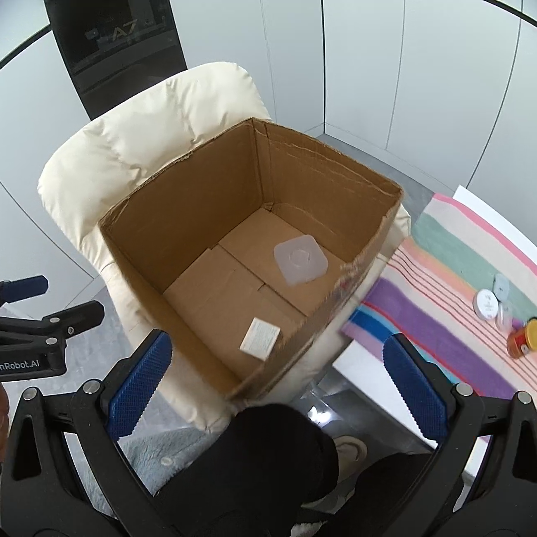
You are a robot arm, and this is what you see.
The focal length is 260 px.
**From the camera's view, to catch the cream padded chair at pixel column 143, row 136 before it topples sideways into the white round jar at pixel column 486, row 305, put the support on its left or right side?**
right

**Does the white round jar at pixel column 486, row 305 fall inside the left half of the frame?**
no

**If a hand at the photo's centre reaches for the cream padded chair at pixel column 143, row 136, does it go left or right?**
left

